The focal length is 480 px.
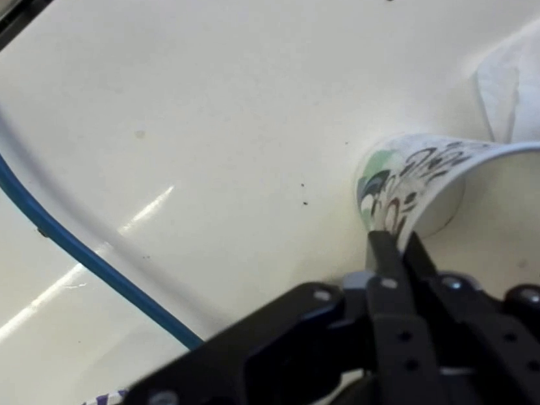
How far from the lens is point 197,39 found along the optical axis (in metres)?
0.23

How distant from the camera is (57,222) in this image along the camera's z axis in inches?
9.77

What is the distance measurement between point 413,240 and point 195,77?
0.14m

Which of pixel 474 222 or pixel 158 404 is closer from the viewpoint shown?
pixel 158 404

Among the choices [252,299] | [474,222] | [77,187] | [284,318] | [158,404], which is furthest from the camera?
[252,299]

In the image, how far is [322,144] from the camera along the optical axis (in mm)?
253

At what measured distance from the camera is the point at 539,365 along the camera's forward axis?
0.277ft

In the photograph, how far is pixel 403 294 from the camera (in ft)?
0.40

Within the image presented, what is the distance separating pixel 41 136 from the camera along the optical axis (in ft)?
0.82

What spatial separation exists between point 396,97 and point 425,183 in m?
0.10

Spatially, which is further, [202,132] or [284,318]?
[202,132]

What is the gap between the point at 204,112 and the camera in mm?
247

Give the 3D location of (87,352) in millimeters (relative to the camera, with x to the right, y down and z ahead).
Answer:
(-109, 91, 293)

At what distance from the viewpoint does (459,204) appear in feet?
0.82

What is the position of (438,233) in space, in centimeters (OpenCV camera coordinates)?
(9.5, 1.7, 26.1)

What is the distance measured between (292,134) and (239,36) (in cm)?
5.4

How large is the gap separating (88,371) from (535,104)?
29.9cm

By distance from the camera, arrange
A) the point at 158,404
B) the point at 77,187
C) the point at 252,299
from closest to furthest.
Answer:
the point at 158,404 < the point at 77,187 < the point at 252,299

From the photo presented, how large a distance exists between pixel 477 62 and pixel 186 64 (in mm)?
148

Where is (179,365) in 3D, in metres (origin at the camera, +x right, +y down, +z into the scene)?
(-0.018, 0.032, 0.095)

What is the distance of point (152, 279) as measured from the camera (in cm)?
27.8

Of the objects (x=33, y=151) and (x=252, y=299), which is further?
(x=252, y=299)

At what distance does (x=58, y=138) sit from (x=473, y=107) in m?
0.21
